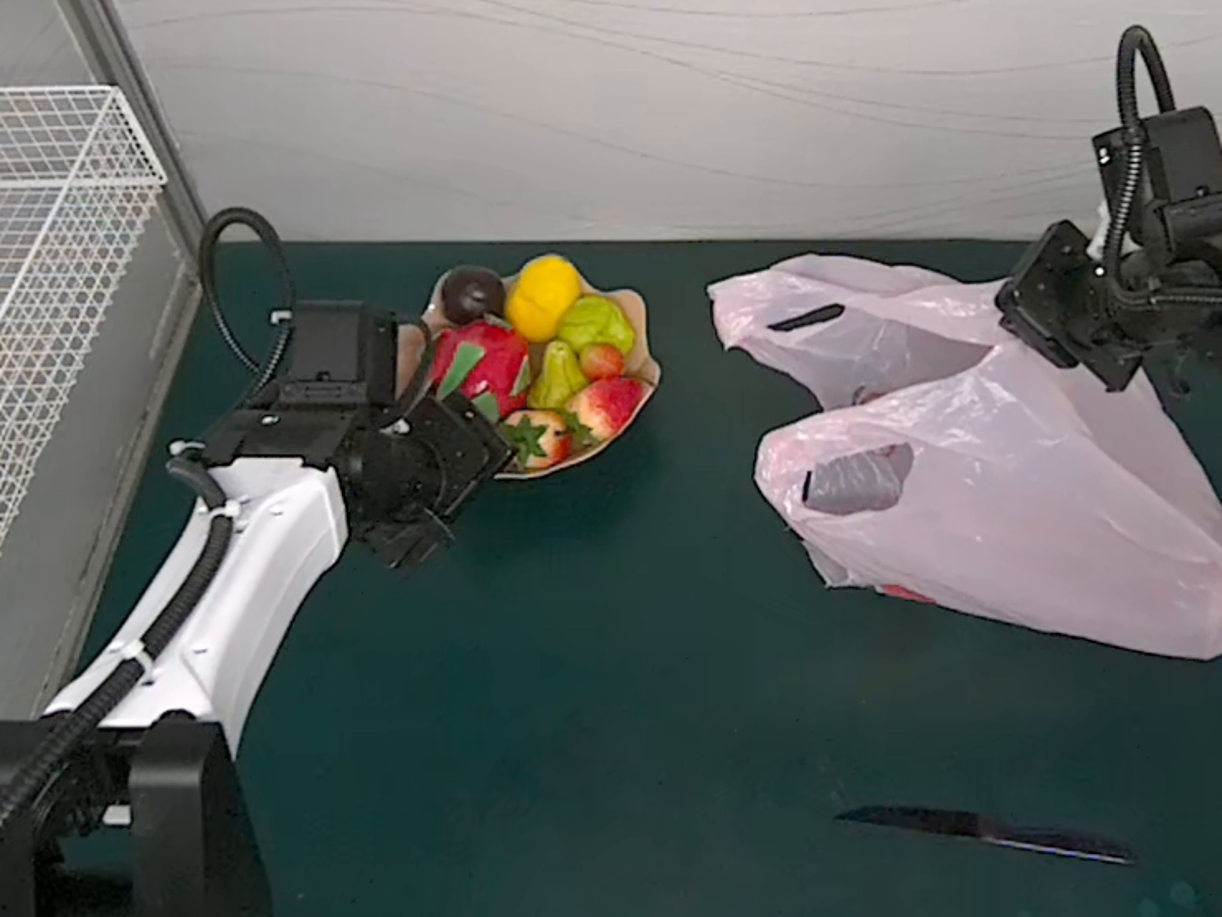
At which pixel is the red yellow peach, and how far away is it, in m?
(615, 397), 1.030 m
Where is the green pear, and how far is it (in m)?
(557, 385), 1.044 m
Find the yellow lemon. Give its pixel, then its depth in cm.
(545, 291), 109.6 cm
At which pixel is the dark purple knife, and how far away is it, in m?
(1006, 833), 0.869 m
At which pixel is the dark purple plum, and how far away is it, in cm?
(471, 294), 109.1 cm
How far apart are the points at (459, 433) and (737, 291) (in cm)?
23.3
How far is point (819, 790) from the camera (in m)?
0.887
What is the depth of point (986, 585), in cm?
91.2
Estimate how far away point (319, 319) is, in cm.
70.9
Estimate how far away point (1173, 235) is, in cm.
64.6
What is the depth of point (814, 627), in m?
0.965
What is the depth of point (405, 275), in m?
1.141
